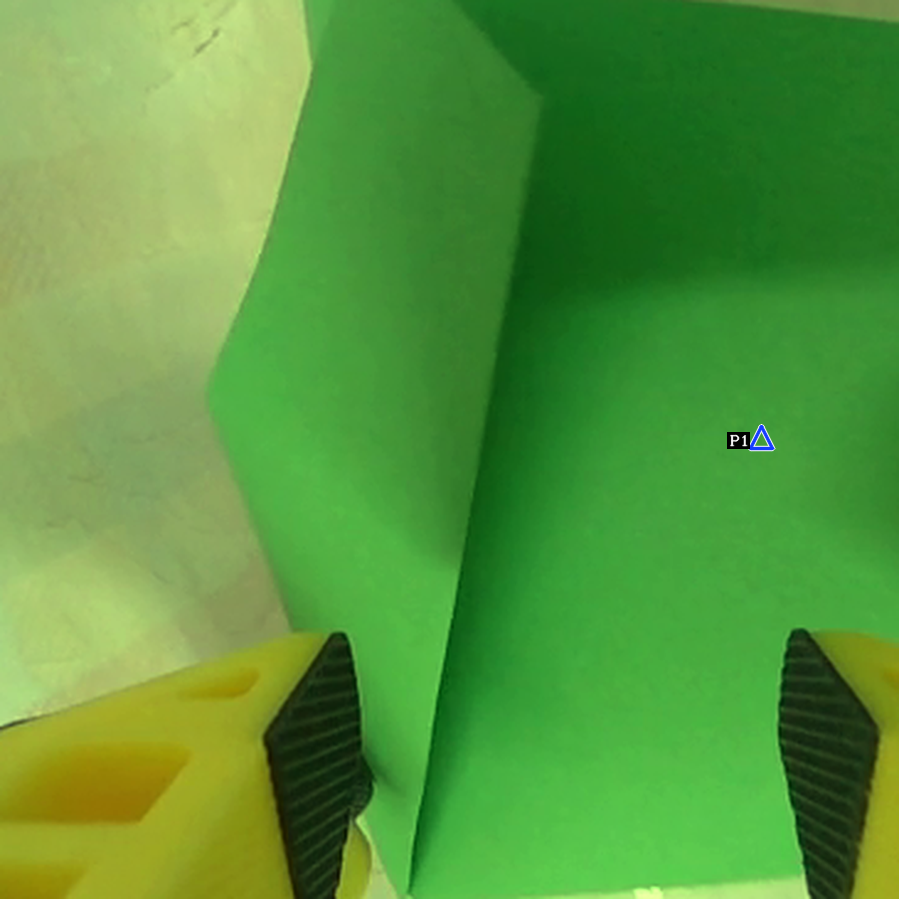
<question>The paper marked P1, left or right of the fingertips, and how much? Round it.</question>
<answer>2 centimetres right</answer>
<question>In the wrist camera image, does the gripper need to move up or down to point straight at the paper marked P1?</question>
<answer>up</answer>
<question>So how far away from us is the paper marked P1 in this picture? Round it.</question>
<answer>11 centimetres</answer>
